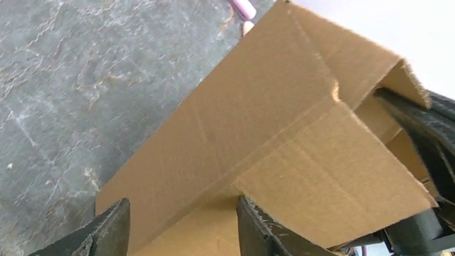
[request] Relative to my fingertips, how far to the side is the cardboard @ (285, 127)?
[A] 39 millimetres to the left [B] 39 millimetres to the right
[reply] B
